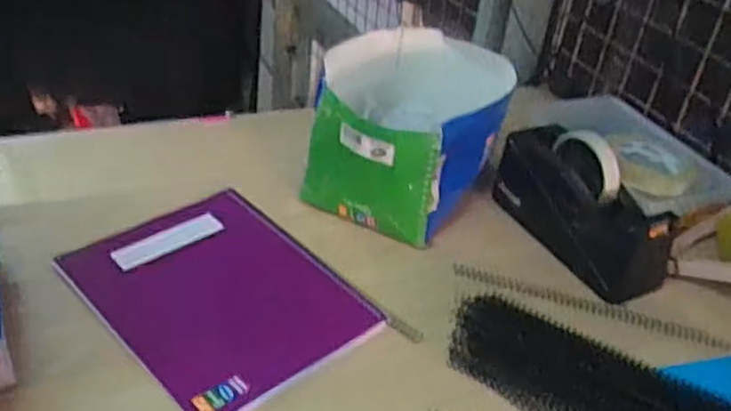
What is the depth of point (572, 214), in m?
0.733
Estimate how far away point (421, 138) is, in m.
0.775
